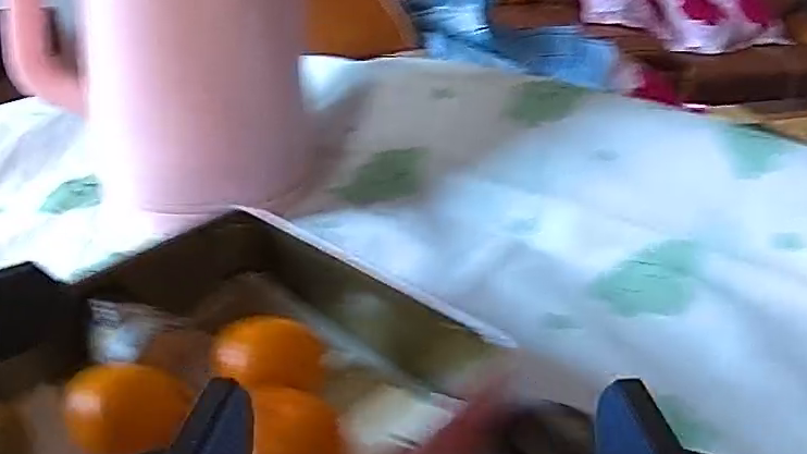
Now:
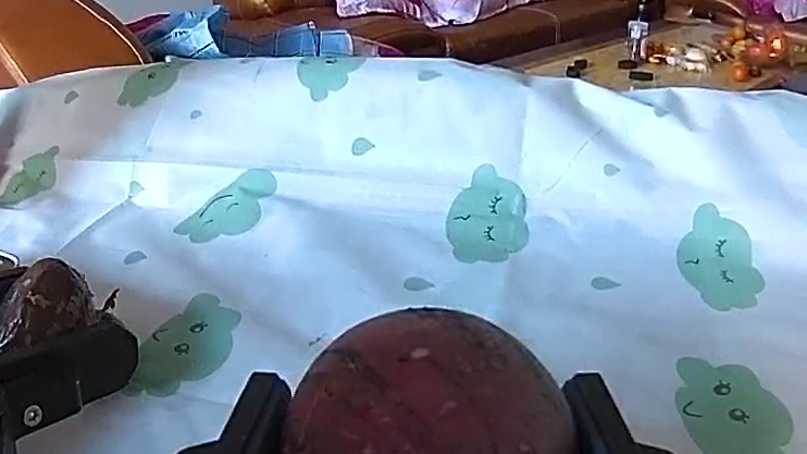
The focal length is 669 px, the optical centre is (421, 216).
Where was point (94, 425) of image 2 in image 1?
out of view
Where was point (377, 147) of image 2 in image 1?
[804, 248]
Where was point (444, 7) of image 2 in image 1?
[689, 32]
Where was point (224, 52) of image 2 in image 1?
[490, 41]
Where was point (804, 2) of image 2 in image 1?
out of view
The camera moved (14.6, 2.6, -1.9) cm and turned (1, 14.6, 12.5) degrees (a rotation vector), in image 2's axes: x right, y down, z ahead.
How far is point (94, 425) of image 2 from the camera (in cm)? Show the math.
Same point in image 1: out of view, so can't triangulate
Estimated depth ~ 22.2 cm
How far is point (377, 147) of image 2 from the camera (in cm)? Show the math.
Same point in image 1: (804, 248)
Lens distortion: too large to triangulate
Estimated depth ~ 38.2 cm
